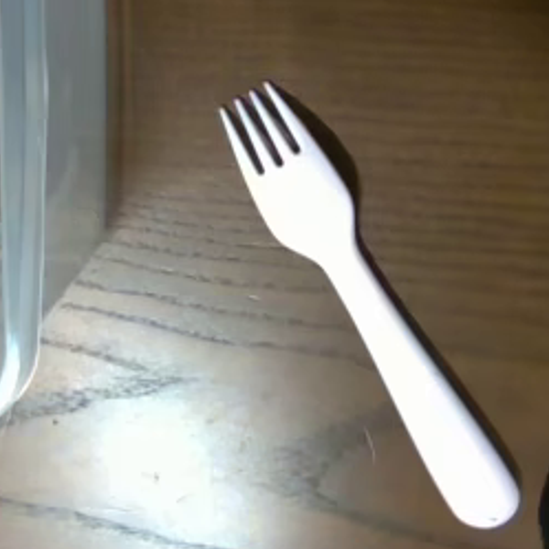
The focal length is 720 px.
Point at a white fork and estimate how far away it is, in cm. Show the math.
Position in the image: (298, 190)
Edges: (243, 100), (497, 523)
Size in the image = √((497 − 243)² + (523 − 100)²) = 493 px
Real size ≈ 15.8 cm
Distance = focal length × real size ÷ size in the image = 720 × 15.8 ÷ 493 = 23.1 cm
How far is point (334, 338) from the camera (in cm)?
22.9
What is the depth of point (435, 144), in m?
0.213
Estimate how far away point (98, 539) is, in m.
0.256
